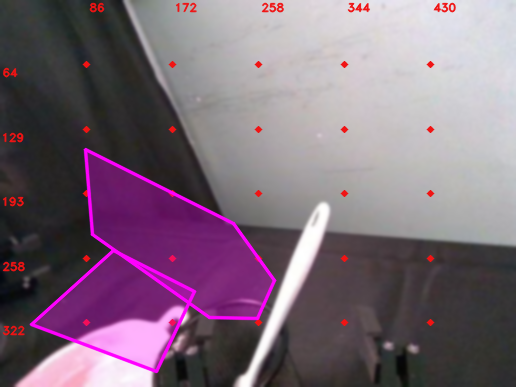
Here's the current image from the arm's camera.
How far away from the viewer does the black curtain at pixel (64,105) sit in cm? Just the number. 85
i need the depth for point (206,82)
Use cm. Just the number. 87
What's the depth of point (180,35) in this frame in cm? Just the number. 84
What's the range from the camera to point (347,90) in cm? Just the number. 68
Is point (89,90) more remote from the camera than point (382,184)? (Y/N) Y
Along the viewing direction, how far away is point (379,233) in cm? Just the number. 81
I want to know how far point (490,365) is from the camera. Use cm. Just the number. 25
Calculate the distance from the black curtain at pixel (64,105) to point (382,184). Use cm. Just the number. 79
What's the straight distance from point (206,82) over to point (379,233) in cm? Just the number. 57
